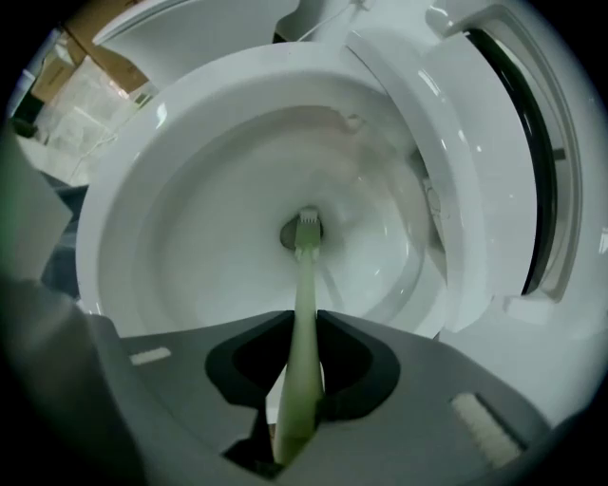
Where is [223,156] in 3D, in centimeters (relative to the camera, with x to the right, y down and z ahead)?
(-8.5, -8.6, 12.2)

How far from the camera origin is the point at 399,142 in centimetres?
13.3

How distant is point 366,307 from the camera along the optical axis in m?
0.21

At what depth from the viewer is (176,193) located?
10.8 centimetres

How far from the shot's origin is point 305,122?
0.459ft

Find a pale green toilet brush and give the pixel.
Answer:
(304, 286)

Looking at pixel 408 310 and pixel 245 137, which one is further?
pixel 408 310

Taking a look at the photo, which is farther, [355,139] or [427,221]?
[355,139]

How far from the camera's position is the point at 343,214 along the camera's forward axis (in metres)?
0.27

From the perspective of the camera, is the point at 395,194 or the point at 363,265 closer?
the point at 395,194

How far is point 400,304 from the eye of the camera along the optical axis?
0.17 meters

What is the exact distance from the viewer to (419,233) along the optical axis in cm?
18.1

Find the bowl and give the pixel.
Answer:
(170,228)

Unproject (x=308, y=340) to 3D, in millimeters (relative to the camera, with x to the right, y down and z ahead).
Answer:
(1, 72, 90)

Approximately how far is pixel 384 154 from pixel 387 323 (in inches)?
9.24

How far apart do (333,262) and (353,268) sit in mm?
39

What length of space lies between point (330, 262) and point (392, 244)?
0.12 metres

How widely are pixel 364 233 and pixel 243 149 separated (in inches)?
8.99

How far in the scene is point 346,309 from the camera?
214mm
